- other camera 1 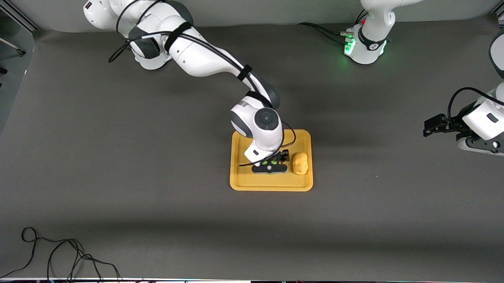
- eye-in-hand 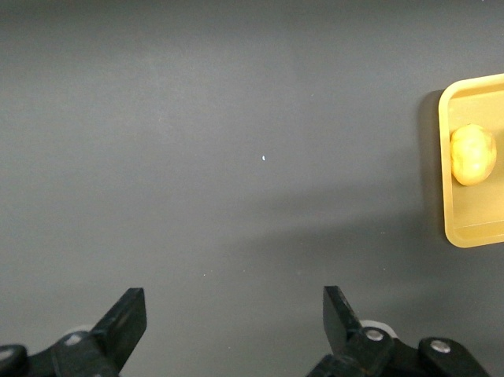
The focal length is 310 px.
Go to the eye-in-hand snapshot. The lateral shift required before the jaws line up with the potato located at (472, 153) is 0.329 m right.
